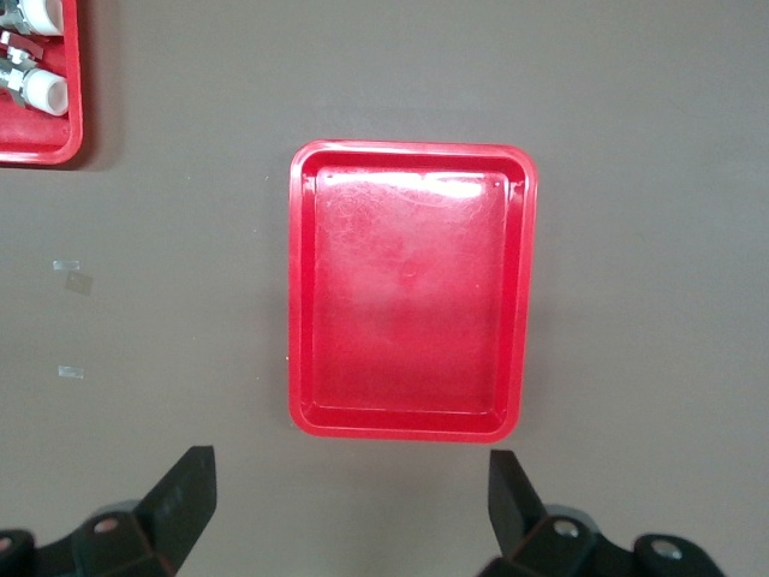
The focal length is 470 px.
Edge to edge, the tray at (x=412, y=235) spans 26.1 centimetres.
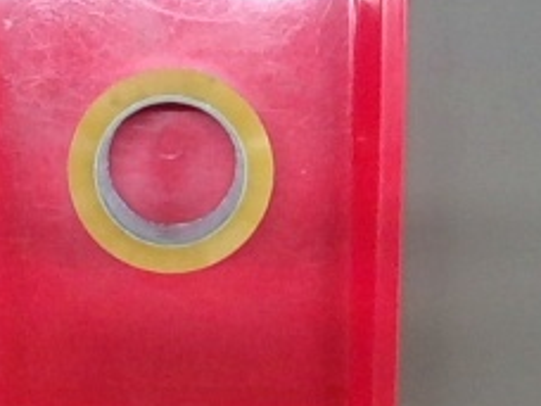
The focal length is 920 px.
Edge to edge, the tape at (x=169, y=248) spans 11.0 centimetres.
